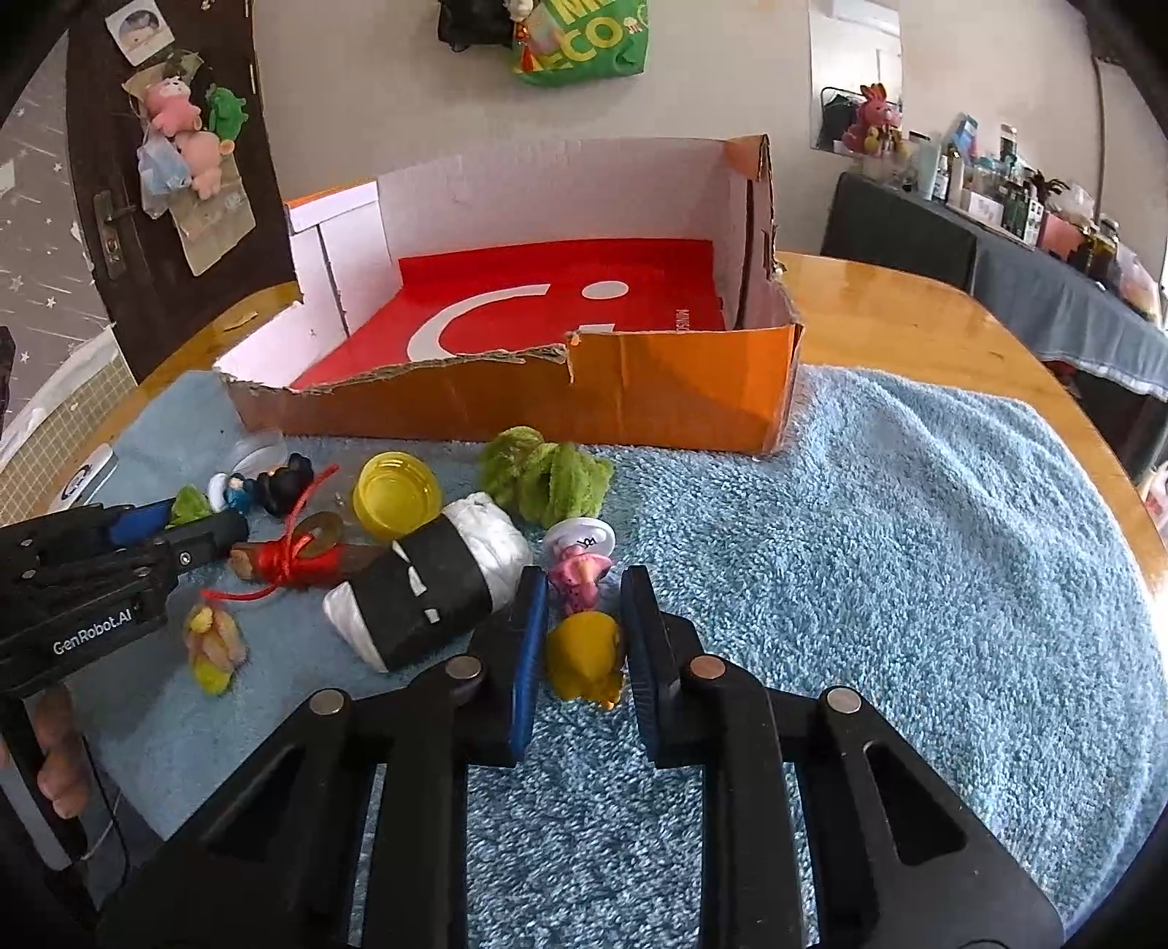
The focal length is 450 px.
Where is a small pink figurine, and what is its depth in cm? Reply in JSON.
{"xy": [577, 545], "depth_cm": 12.0}
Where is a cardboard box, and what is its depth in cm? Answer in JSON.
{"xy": [679, 387], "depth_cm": 14.2}
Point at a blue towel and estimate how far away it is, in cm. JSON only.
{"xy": [922, 552], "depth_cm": 12.1}
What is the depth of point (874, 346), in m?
0.24
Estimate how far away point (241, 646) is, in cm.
11.3
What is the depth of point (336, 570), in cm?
13.0
